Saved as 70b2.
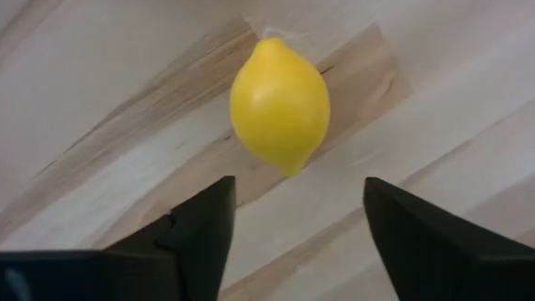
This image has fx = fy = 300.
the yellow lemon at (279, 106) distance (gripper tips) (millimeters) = 42
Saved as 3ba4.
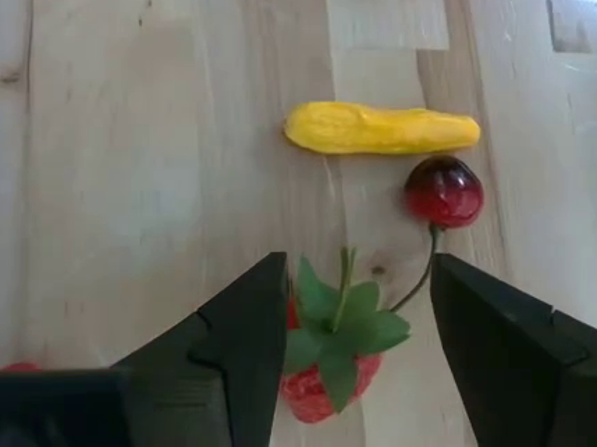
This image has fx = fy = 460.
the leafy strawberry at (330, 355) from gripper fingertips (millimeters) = 24
